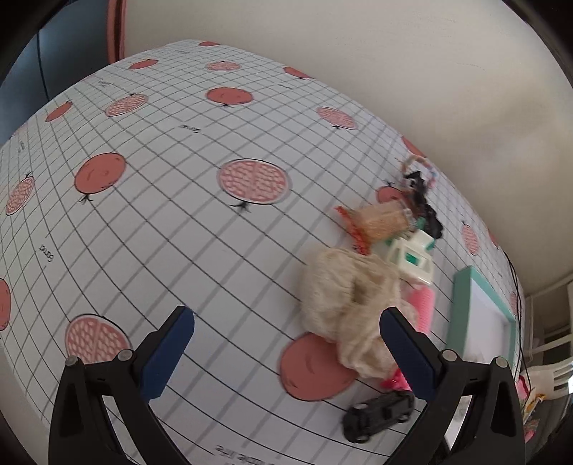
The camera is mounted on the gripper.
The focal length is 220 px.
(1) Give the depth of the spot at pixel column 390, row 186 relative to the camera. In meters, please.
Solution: About 0.266 m from the camera.
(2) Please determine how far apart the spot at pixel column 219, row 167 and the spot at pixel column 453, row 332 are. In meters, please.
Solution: Straight line: 0.319 m.
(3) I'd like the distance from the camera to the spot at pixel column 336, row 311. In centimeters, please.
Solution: That's 15.0 cm.
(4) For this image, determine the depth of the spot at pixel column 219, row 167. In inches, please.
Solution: I'd say 8.0 in.
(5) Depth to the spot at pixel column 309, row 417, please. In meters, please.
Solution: It's 0.131 m away.
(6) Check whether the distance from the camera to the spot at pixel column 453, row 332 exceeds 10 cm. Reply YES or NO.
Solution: YES.
